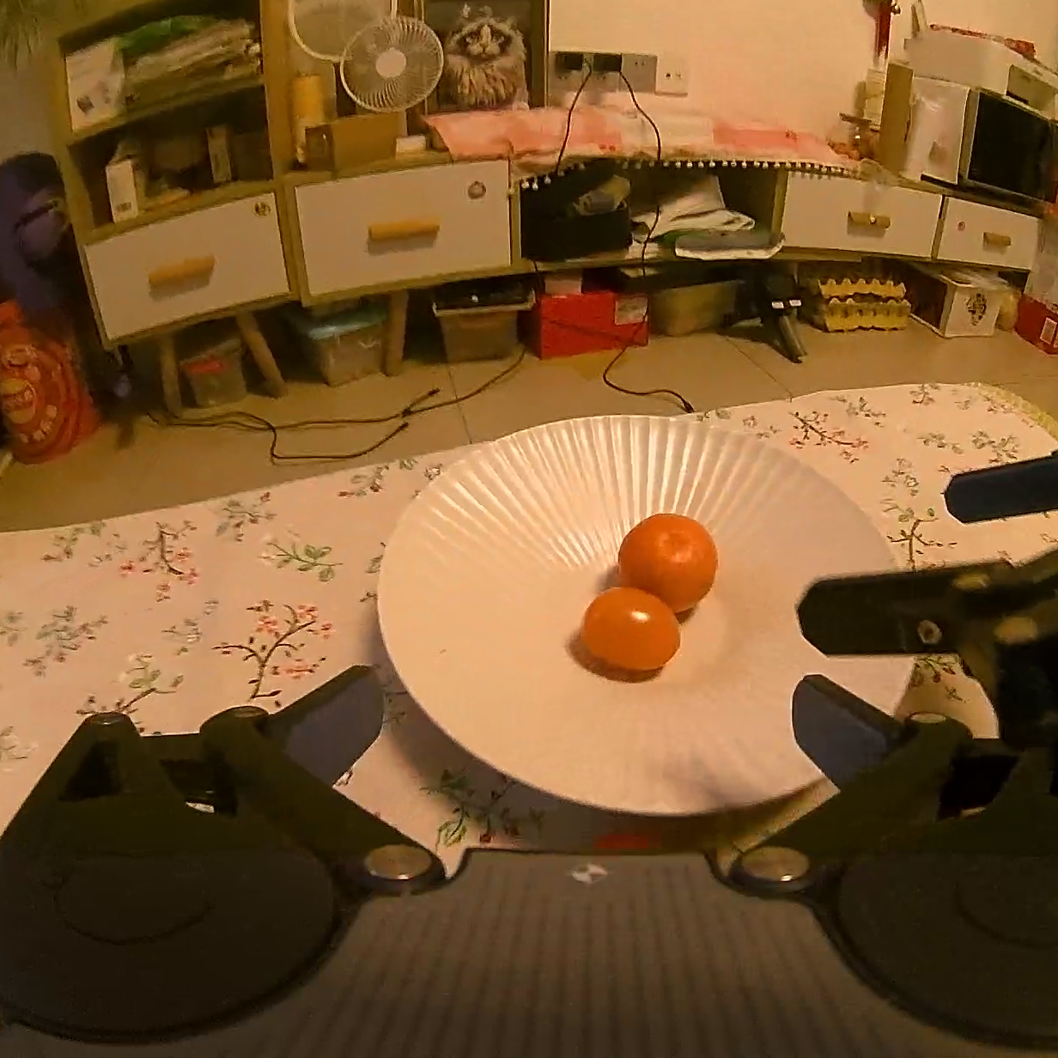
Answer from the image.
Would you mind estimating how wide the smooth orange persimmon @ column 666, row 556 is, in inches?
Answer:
1.5 inches
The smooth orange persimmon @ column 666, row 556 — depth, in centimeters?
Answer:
25.2 centimeters
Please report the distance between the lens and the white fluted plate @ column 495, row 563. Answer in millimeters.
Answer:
268 millimeters
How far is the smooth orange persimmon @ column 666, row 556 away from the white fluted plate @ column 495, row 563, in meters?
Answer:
0.072 meters
